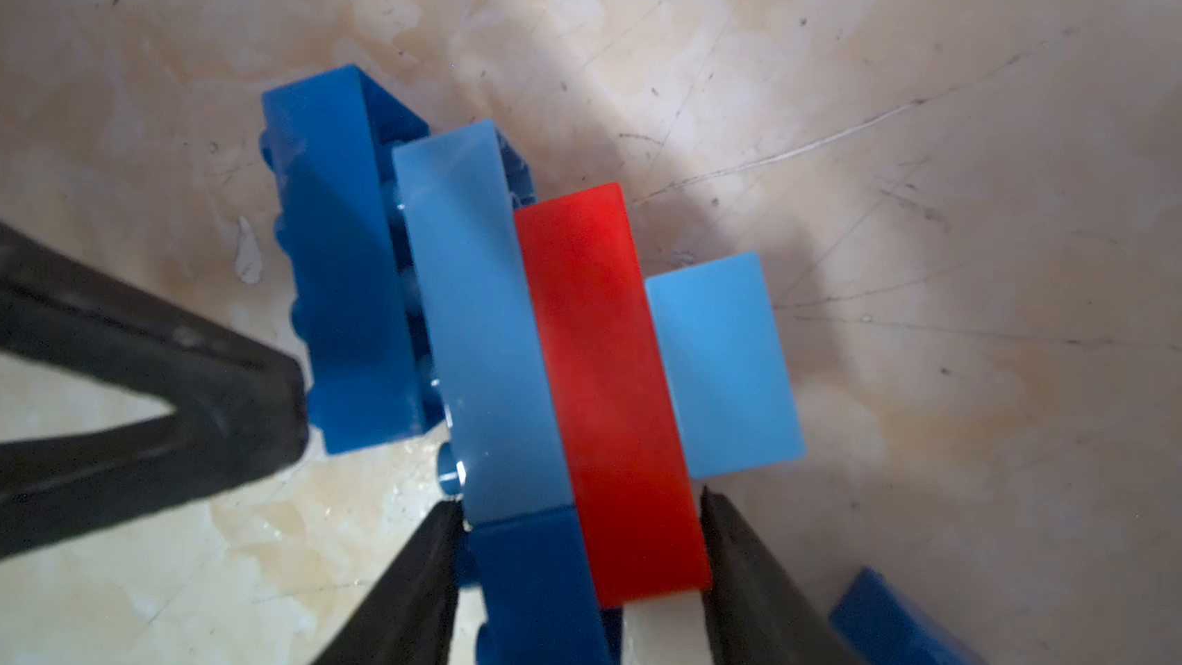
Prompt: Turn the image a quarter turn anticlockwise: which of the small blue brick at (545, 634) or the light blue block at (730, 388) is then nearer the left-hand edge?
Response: The light blue block.

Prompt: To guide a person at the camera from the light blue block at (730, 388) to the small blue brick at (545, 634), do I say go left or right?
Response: Left.

